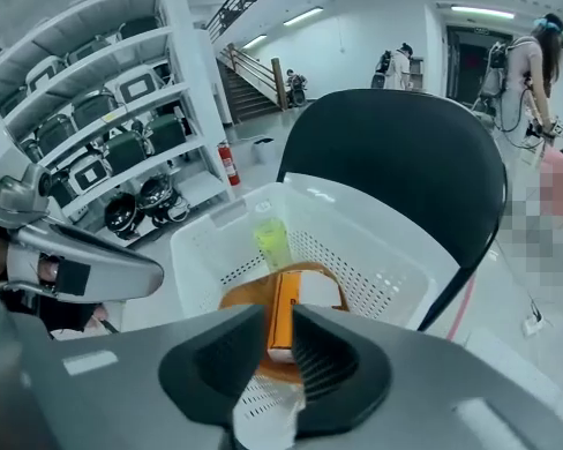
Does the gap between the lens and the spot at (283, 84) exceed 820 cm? No.
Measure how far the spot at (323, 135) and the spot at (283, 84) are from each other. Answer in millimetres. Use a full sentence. The direct distance between the spot at (323, 135) and the spot at (283, 84) works out to 4345 mm.
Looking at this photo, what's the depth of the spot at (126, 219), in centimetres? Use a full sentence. Relative to the camera, the spot at (126, 219) sits at a depth of 110.9 cm.
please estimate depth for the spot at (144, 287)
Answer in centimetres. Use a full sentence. The spot at (144, 287) has a depth from the camera of 10.4 cm.
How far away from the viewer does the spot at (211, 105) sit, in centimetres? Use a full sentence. The estimated depth of the spot at (211, 105) from the camera is 134.6 cm.
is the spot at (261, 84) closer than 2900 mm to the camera No.
